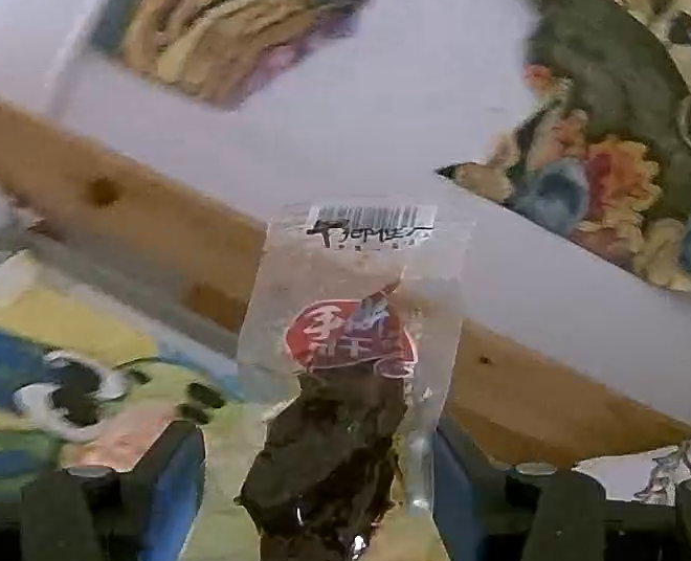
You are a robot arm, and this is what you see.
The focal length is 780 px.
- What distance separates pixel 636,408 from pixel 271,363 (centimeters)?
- 43.8 cm
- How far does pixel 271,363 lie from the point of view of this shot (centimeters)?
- 15.5 cm
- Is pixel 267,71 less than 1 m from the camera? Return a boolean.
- true
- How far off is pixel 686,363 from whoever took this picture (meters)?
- 0.595 m
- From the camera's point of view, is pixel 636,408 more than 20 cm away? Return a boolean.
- true
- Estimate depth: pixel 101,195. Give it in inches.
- 20.3 in
